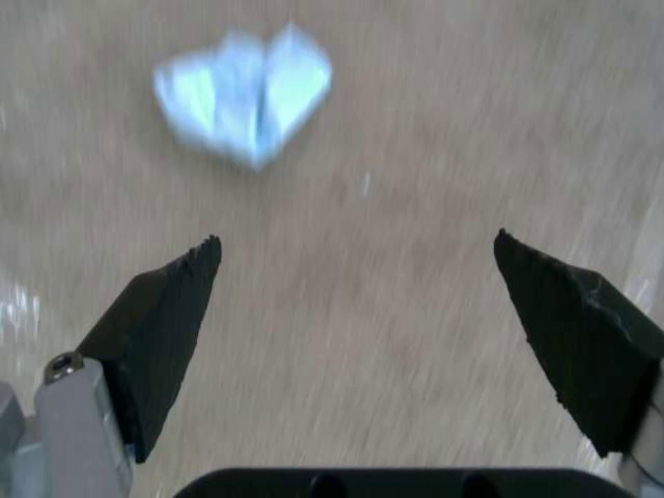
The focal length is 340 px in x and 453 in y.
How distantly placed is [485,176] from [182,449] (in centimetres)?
30.6

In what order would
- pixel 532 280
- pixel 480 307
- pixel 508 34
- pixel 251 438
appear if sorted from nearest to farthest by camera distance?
pixel 532 280 → pixel 251 438 → pixel 480 307 → pixel 508 34

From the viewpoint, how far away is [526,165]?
0.338m

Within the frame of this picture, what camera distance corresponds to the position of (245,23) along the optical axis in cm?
27.6

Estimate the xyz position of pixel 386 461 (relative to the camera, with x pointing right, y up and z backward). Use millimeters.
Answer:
(43, -125, -263)

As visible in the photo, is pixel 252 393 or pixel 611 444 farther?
pixel 252 393

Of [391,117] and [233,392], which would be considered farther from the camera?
[391,117]

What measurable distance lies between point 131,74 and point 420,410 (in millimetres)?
296

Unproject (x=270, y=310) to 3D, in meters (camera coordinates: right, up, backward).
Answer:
(-0.046, -0.035, -0.253)

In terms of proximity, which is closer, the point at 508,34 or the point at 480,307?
the point at 480,307

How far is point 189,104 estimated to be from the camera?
234 mm

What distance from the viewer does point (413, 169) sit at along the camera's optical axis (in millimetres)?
302

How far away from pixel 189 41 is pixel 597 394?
29.2cm

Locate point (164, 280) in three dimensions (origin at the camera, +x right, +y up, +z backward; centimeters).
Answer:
(-4.3, -0.6, -8.6)

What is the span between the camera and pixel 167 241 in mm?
240

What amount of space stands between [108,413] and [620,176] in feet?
1.583

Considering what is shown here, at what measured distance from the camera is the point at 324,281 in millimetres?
268

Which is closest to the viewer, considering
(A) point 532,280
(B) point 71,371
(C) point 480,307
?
(B) point 71,371

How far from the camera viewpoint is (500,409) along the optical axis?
29.6 centimetres

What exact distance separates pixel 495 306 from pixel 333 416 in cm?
16.6

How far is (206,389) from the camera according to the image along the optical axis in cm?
23.5

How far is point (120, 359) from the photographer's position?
0.068m

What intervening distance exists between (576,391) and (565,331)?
0.037 feet
